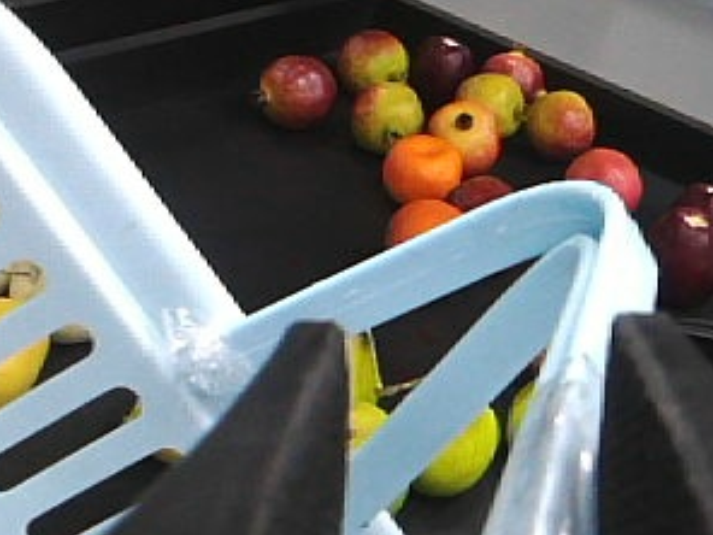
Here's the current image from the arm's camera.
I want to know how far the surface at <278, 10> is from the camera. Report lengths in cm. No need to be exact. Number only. 132
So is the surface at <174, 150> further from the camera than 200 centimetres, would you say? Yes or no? No
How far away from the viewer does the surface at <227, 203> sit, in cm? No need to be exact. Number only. 107
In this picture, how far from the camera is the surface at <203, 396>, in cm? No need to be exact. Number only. 27
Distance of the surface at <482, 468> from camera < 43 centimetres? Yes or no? No
